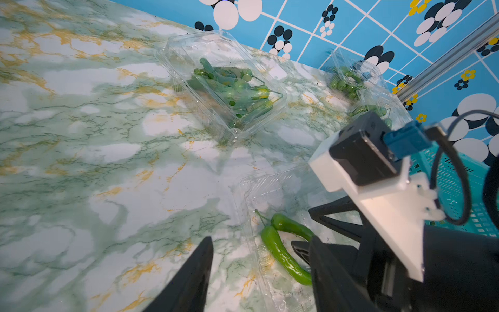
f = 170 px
Aligning the claw with the closed container at pixel 224,89 in the gripper's frame takes 48 mm left and 43 mm up.
Moving straight along its axis, the tool tip reaches the level of the closed container at pixel 224,89 after 196 mm.
